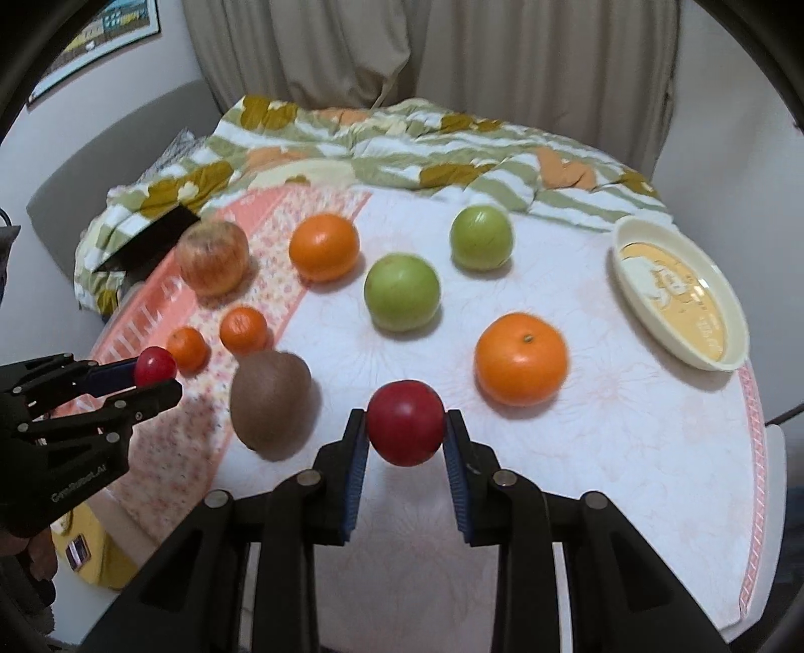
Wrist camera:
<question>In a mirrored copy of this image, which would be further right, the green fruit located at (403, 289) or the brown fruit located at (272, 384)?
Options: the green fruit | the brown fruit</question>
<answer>the brown fruit</answer>
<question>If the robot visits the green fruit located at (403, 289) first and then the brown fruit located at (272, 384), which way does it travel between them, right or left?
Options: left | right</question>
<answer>left</answer>
